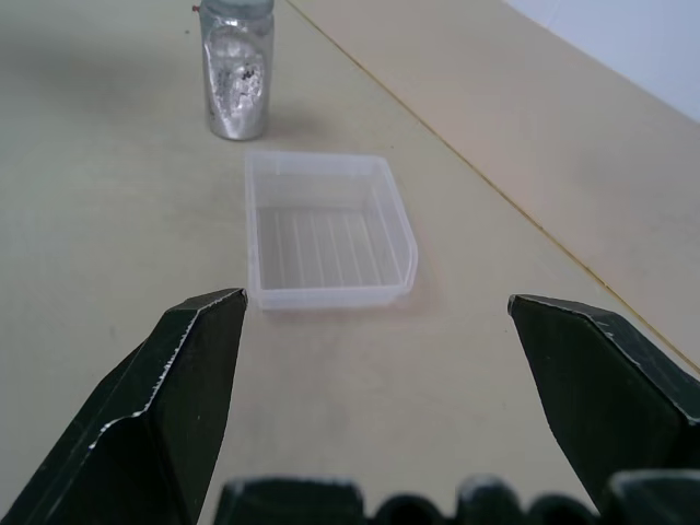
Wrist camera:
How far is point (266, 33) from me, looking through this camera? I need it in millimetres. about 301mm
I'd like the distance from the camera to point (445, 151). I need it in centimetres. about 42cm
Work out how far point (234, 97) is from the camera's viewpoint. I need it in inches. about 13in
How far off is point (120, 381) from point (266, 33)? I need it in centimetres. about 30cm
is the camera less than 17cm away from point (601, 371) yes
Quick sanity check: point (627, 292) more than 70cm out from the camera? no
